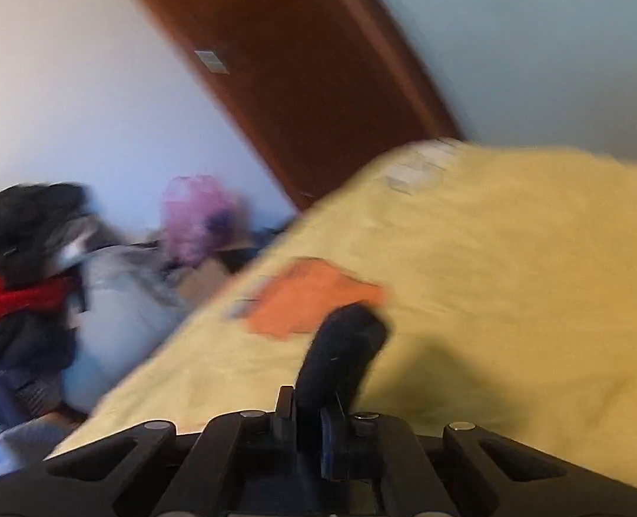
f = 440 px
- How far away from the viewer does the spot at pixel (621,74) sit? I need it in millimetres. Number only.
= 505
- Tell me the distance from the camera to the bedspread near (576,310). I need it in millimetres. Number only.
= 187
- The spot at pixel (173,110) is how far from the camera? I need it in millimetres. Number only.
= 1881
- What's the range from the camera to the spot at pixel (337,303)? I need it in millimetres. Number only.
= 334
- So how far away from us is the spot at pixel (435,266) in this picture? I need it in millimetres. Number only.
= 291
